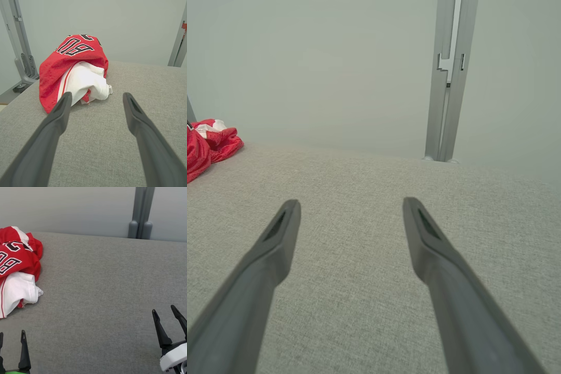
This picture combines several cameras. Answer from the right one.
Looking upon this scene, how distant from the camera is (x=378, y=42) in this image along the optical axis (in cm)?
63.6

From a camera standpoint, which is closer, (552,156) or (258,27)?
(552,156)

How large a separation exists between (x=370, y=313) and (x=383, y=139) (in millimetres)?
611

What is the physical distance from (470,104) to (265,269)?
2.184 feet

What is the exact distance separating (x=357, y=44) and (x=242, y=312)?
2.339 ft

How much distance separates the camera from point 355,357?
0.574ft

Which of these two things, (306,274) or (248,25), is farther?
(248,25)

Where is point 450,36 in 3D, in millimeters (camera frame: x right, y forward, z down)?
(168, 587, -334)

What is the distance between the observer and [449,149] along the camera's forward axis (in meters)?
0.717

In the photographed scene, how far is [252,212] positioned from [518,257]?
28.9 centimetres

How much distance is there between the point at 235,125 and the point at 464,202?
36.33 inches

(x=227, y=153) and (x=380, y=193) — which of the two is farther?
(x=227, y=153)

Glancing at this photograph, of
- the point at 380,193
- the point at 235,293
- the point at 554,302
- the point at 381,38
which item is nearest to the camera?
the point at 235,293

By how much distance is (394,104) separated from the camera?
2.292 ft

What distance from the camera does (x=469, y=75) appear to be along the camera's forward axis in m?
0.612

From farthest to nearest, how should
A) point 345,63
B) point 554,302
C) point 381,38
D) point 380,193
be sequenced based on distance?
point 345,63 > point 381,38 > point 380,193 > point 554,302

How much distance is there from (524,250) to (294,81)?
2.436 ft

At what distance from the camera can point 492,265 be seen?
0.239 m

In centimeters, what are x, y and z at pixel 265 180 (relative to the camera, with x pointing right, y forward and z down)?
(-16.4, 37.5, -1.0)

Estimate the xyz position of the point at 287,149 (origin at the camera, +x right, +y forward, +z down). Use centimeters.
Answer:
(-17.3, 49.9, -7.5)

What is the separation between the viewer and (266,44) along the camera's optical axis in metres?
0.732

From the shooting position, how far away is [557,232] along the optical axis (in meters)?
0.277

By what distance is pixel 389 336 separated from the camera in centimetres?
18.6
